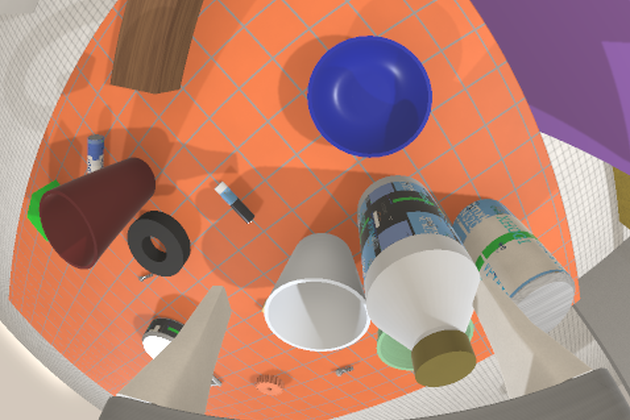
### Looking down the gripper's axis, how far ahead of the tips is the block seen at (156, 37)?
0.118m.

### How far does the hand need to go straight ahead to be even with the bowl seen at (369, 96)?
0.147m.

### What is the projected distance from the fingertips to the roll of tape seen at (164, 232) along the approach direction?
0.140m.

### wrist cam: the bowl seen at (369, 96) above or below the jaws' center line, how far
0.066m up.

